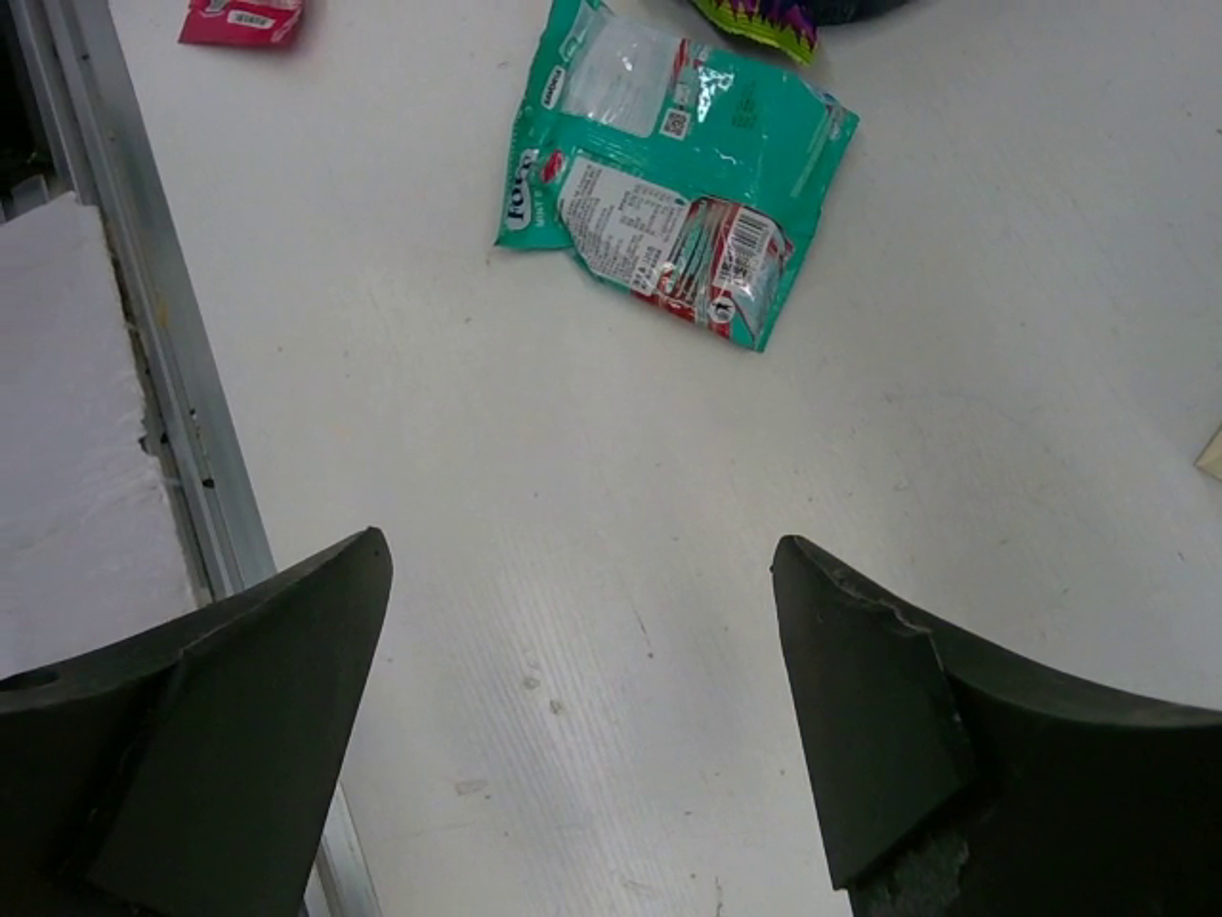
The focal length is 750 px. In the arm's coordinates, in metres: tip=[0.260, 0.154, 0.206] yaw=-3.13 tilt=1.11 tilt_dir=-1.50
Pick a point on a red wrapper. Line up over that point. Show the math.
Red wrapper: at (270, 27)
Going straight down, the gripper lands at: (653, 601)
Gap right in the image ≈ -0.212 m
Gap up in the image ≈ 0.315 m
Image right, in the arm's axes = (cos(yaw), sin(yaw)) = (cos(-3.13), sin(-3.13)) = (-1.000, -0.012)
Image up, in the arm's axes = (-sin(yaw), cos(yaw)) = (0.012, -1.000)
Move = gap right * image right + gap up * image up = -0.212 * (-1.000, -0.012) + 0.315 * (0.012, -1.000) = (0.216, -0.312) m
Target = tip + move = (0.260, 0.154) + (0.216, -0.312) = (0.476, -0.158) m
Length of the move = sqrt(0.216^2 + (-0.312)^2) = 0.379 m
Lined up before moving (within 0.02 m)? 0.379 >= 0.02, so no
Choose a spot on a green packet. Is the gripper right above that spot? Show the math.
Green packet: at (676, 161)
Going straight down, the gripper lands at: (653, 601)
Gap right in the image ≈ 0.014 m
Gap up in the image ≈ 0.197 m
Image right, in the arm's axes = (cos(yaw), sin(yaw)) = (cos(-3.13), sin(-3.13)) = (-1.000, -0.012)
Image up, in the arm's axes = (-sin(yaw), cos(yaw)) = (0.012, -1.000)
Move = gap right * image right + gap up * image up = 0.014 * (-1.000, -0.012) + 0.197 * (0.012, -1.000) = (-0.012, -0.197) m
Target = tip + move = (0.260, 0.154) + (-0.012, -0.197) = (0.248, -0.043) m
Length of the move = sqrt((-0.012)^2 + (-0.197)^2) = 0.197 m
Lined up (within 0.02 m)? 0.197 >= 0.02, so no
